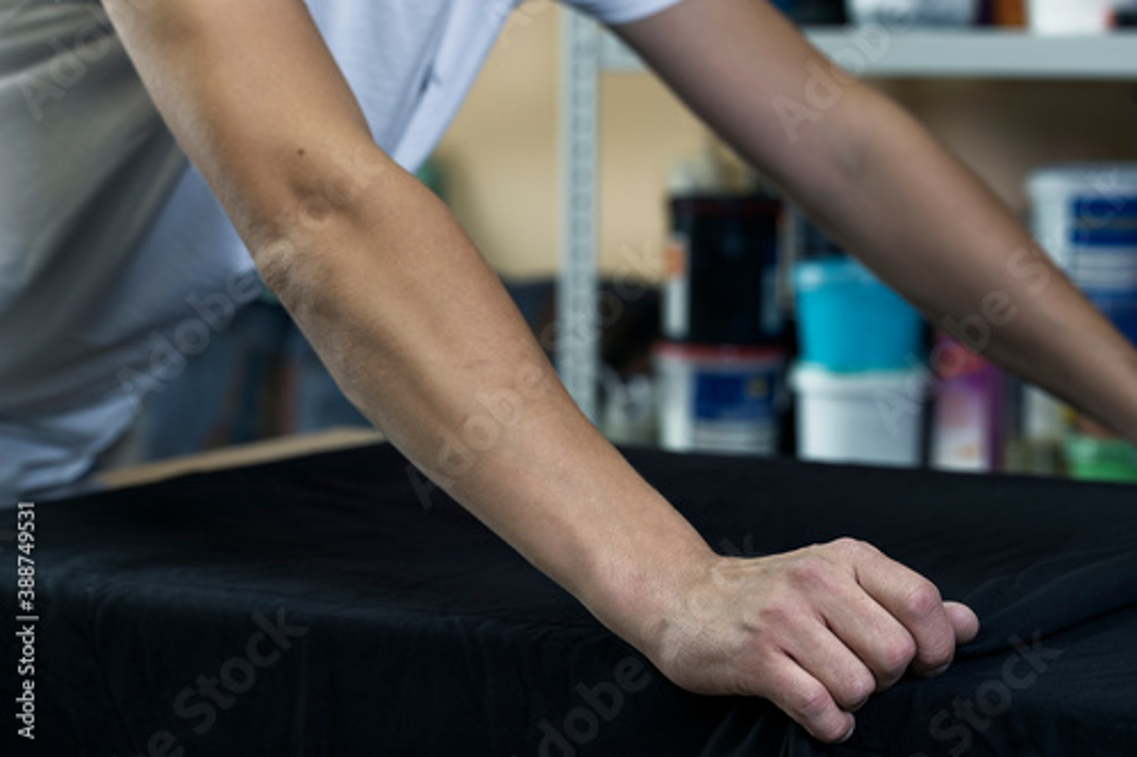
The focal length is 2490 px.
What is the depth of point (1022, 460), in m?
3.020
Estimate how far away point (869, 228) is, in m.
2.120
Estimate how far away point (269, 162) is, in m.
1.628
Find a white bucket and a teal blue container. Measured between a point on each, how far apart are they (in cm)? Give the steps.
White bucket: at (860, 414), depth ~ 300.1 cm
Teal blue container: at (853, 319), depth ~ 301.6 cm
Offset in the image plane ~ 11.6 cm
Depth offset = 301.6 - 300.1 = 1.5 cm
Total distance = sqrt(offset in the image plane**2 + depth offset**2) = sqrt(11.6**2 + 1.5**2) = 11.7 cm
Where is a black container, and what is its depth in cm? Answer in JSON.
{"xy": [724, 271], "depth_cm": 307.4}
